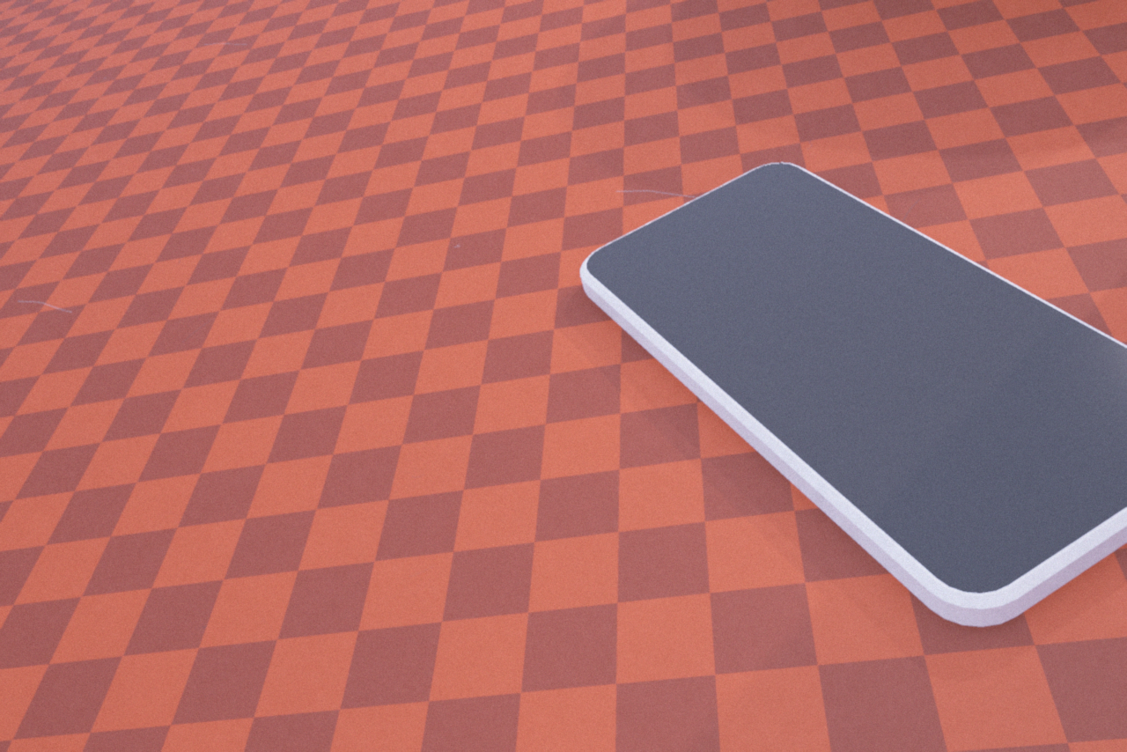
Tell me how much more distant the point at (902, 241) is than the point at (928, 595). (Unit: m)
0.071

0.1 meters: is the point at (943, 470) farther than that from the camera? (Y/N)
Y

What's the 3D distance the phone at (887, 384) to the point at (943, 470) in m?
0.026

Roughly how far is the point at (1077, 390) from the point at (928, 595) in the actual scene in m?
0.056

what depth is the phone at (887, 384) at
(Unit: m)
0.220

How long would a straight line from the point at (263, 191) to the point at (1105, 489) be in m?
0.291

